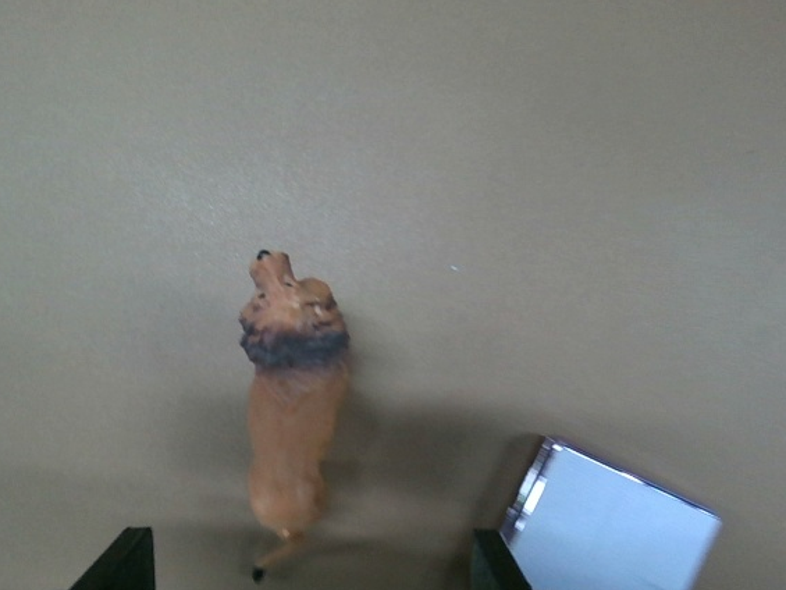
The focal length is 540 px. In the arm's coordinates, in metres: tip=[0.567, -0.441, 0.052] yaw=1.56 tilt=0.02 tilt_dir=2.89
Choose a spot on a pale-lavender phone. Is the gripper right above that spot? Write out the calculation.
Pale-lavender phone: pixel (608, 540)
Where the gripper would land: (317, 516)
Error right in the image: about 0.111 m
Error up in the image: about -0.022 m
Image right, in the arm's axes = (cos(yaw), sin(yaw)) = (cos(1.56), sin(1.56)) = (0.011, 1.000)
Image up, in the arm's axes = (-sin(yaw), cos(yaw)) = (-1.000, 0.011)
Move = error right * image right + error up * image up = 0.111 * (0.011, 1.000) + (-0.022) * (-1.000, 0.011) = (0.023, 0.111) m
Target = tip + move = (0.567, -0.441) + (0.023, 0.111) = (0.590, -0.330) m
Length of the move = sqrt(0.023^2 + 0.111^2) = 0.113 m
Lined up (within 0.02 m)? 0.113 >= 0.02, so no
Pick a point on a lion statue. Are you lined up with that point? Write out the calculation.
Lion statue: pixel (292, 401)
Where the gripper would land: (317, 516)
Error right in the image: about -0.005 m
Error up in the image: about 0.041 m
Image right, in the arm's axes = (cos(yaw), sin(yaw)) = (cos(1.56), sin(1.56)) = (0.011, 1.000)
Image up, in the arm's axes = (-sin(yaw), cos(yaw)) = (-1.000, 0.011)
Move = error right * image right + error up * image up = -0.005 * (0.011, 1.000) + 0.041 * (-1.000, 0.011) = (-0.041, -0.005) m
Target = tip + move = (0.567, -0.441) + (-0.041, -0.005) = (0.526, -0.446) m
Length of the move = sqrt((-0.041)^2 + (-0.005)^2) = 0.041 m
Lined up (within 0.02 m)? 0.041 >= 0.02, so no
